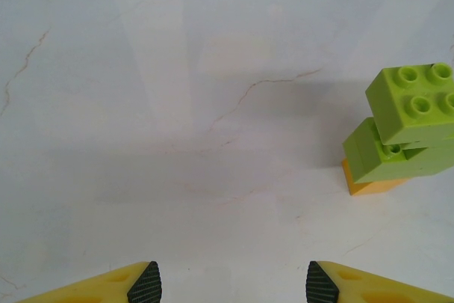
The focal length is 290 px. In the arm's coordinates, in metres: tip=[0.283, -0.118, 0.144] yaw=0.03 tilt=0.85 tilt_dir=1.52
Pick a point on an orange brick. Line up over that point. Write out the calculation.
Orange brick: at (370, 183)
Spot straight below the gripper: (218, 284)
Offset right in the image ≈ 0.109 m
Offset up in the image ≈ 0.066 m
Image right, in the arm's axes = (cos(yaw), sin(yaw)) = (cos(0.03), sin(0.03)) = (1.000, 0.030)
Image up, in the arm's axes = (-sin(yaw), cos(yaw)) = (-0.030, 1.000)
Move = offset right · image right + offset up · image up = 0.109 · (1.000, 0.030) + 0.066 · (-0.030, 1.000) = (0.107, 0.069) m
Target = tip + move = (0.283, -0.118) + (0.107, 0.069) = (0.390, -0.049) m
Length of the move = √(0.107² + 0.069²) = 0.127 m
Lined up before the move (within 0.02 m)? 0.127 ≥ 0.02, so no
